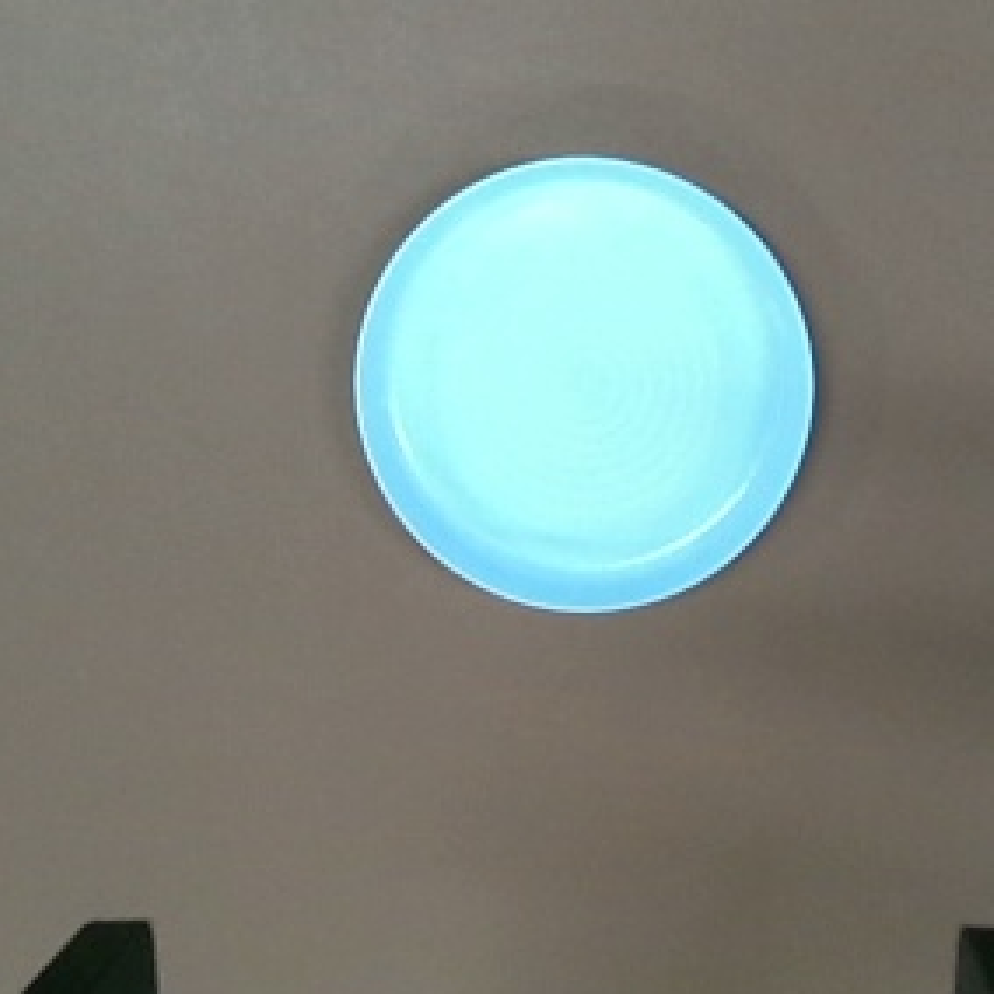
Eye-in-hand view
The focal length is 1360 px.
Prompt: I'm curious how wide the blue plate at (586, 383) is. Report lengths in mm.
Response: approx. 188mm

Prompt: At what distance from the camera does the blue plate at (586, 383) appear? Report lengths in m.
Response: approx. 0.564m

